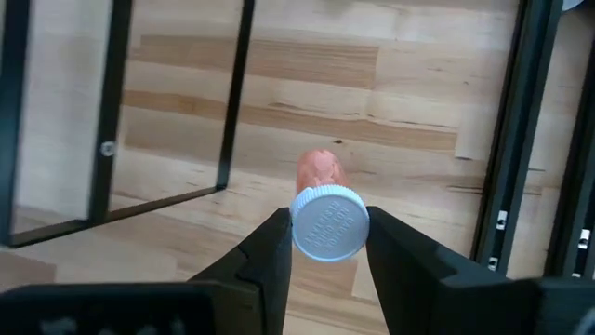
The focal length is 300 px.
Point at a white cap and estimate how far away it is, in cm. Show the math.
Pixel: (327, 209)
Endpoints: (327, 185), (333, 261)
Apparent size = √((333 − 327)² + (261 − 185)²) = 76 px
True size ≈ 2.6 cm
Distance = focal length × true size / apparent size = 300 × 2.6 / 76 = 10.3 cm
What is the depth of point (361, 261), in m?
0.27
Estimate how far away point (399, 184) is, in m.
0.26
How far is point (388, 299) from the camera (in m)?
0.08
